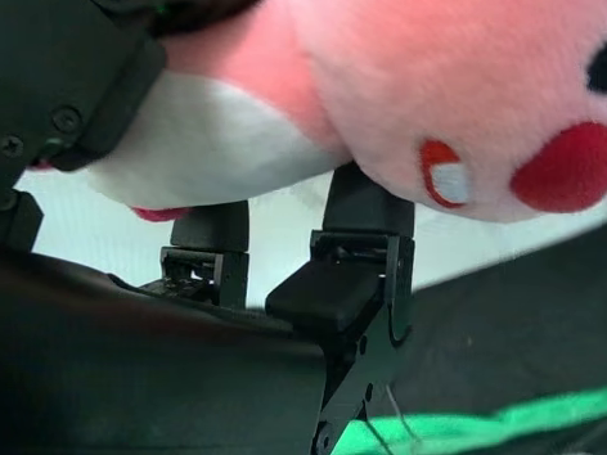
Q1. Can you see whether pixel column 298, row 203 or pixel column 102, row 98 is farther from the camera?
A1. pixel column 298, row 203

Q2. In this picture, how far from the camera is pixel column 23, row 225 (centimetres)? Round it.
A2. 7 cm

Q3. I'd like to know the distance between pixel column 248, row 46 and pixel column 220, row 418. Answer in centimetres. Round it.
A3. 6 cm

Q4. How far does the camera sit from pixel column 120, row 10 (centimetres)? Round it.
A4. 7 cm

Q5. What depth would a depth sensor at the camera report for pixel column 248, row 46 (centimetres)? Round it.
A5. 8 cm

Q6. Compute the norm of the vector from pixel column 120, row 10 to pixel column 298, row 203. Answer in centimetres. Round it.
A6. 23 cm

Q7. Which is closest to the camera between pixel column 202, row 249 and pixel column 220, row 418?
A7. pixel column 220, row 418

